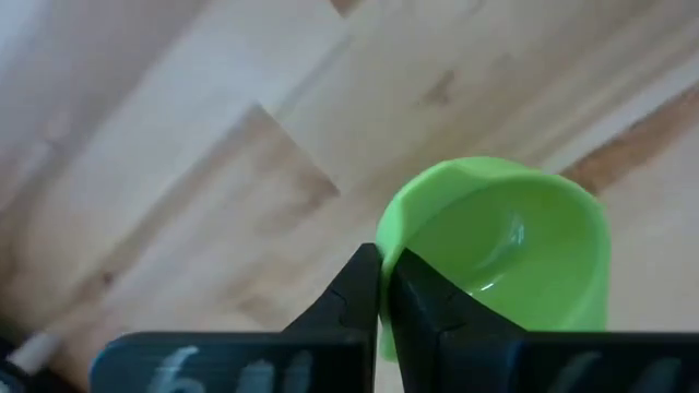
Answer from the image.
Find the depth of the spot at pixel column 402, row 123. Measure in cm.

12.2 cm

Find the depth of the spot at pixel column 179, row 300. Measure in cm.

15.9 cm

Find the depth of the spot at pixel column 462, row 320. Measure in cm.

6.2 cm

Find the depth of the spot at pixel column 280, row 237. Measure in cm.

14.2 cm

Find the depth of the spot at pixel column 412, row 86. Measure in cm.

11.7 cm

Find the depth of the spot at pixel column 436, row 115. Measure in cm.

12.0 cm

